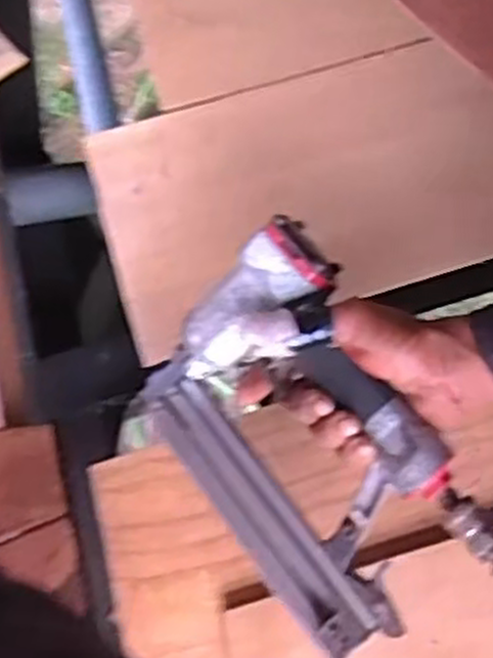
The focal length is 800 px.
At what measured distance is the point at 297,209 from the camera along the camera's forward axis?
64.1 cm

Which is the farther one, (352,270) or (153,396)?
(352,270)

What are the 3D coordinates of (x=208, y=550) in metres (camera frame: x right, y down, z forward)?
(-0.024, 0.154, 0.632)

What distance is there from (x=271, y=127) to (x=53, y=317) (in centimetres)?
38.8

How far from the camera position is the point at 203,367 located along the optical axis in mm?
551

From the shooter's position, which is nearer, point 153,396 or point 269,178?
point 153,396

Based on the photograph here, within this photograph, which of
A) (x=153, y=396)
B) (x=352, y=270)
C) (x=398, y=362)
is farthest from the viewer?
(x=352, y=270)

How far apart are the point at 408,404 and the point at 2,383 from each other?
292mm

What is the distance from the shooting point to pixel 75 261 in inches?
37.73

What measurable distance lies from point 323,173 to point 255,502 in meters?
0.257

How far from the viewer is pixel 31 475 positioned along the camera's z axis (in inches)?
23.60

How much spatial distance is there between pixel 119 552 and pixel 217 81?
0.366 metres

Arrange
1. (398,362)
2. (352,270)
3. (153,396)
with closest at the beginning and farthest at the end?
(398,362) → (153,396) → (352,270)

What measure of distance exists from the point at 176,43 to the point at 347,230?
0.217 m

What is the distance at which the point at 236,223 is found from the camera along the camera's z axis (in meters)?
0.644

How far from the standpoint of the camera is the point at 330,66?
642 millimetres

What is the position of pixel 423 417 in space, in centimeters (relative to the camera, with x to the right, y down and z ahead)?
(11.1, 5.3, 50.6)

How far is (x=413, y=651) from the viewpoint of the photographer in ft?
1.949

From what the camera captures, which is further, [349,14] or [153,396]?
[349,14]

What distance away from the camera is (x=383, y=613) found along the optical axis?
52.1 cm

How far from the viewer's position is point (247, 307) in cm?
52.6

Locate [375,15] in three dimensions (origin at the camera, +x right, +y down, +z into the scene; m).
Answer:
(0.107, -0.266, 0.640)

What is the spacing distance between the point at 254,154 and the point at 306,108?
0.190 feet
